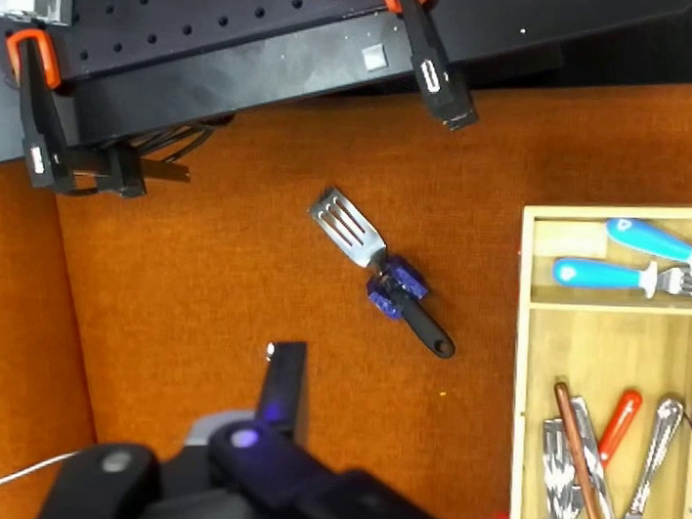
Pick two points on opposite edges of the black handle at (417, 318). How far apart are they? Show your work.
True span: about 9.4 cm
Edges: (392, 291), (451, 356)
Span in pixels = sqrt((451 - 392)^2 + (356 - 291)^2) = 88 px
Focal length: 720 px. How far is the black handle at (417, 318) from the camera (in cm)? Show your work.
Depth = focal length * true span / span in pixels = 720 * 9.4 / 88 = 76.9 cm
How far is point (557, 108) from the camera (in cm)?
72.1
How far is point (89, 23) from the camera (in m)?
0.467
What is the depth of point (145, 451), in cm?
11.1
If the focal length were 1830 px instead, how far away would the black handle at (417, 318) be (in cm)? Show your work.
Depth = focal length * true span / span in pixels = 1830 * 9.4 / 88 = 195.5 cm
